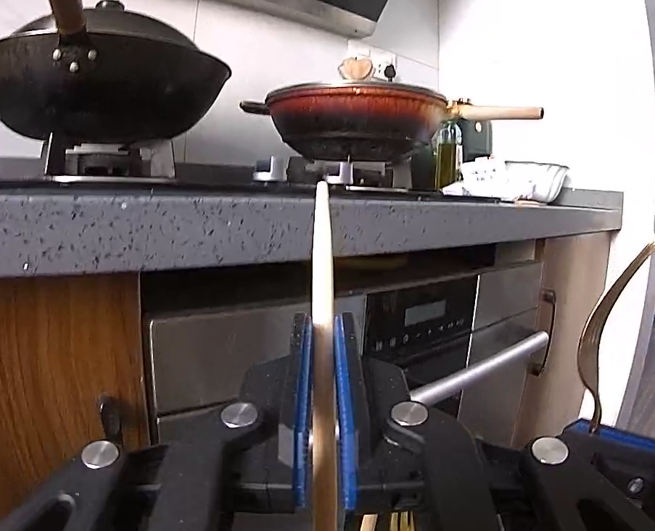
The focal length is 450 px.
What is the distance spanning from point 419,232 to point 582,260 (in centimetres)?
61.6

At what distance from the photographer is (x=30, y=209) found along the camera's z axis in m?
0.199

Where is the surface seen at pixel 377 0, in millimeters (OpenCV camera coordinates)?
(126, -641, 943)

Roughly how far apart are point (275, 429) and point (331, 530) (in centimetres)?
4.9

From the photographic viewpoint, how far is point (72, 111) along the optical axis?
0.398 metres

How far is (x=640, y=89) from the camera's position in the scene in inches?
31.32

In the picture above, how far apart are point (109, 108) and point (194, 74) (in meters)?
0.109

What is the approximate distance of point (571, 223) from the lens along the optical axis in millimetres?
658

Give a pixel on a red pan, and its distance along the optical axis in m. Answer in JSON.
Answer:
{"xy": [353, 122], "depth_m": 0.648}

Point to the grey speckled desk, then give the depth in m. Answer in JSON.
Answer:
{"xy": [35, 232], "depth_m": 0.203}

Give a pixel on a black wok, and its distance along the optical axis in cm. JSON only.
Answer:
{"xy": [101, 87], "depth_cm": 39.1}

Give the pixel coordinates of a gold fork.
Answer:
[590,343]

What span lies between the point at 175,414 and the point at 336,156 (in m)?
0.509

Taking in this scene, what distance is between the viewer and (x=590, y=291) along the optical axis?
89.6cm

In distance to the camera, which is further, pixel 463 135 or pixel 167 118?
pixel 463 135

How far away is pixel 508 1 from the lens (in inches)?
40.51

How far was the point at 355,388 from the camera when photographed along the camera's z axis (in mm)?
90

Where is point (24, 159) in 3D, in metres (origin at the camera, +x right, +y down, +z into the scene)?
(-0.524, -0.170, 0.626)

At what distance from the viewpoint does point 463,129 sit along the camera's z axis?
1006 millimetres

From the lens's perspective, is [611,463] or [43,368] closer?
[611,463]

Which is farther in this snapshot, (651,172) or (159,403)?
(651,172)

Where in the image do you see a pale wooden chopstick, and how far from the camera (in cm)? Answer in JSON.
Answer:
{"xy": [323, 295], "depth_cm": 13.9}
